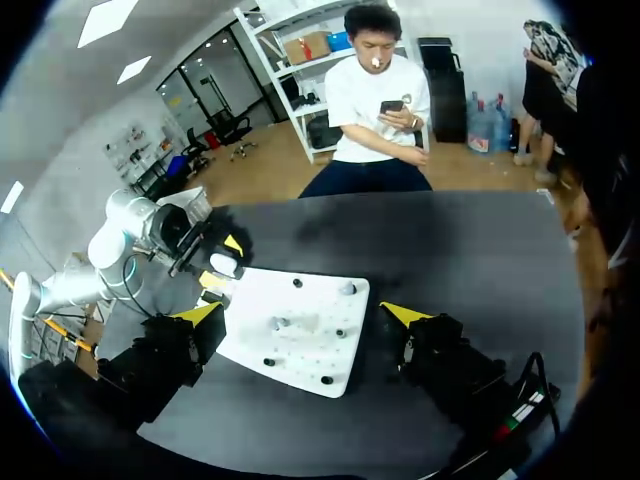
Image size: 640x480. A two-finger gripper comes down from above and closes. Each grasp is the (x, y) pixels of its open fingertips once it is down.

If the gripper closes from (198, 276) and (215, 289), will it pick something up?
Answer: Yes

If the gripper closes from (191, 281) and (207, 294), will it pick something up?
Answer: No

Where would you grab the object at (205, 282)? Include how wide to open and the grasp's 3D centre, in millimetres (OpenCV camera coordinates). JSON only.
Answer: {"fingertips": [[203, 294], [212, 266]], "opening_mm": 66, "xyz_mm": [-200, 94, 381]}

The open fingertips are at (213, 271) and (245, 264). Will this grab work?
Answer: Yes

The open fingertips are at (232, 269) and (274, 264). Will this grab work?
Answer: No

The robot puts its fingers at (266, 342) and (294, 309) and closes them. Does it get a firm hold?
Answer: Yes

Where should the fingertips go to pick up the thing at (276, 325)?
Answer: [[274, 338], [289, 316]]

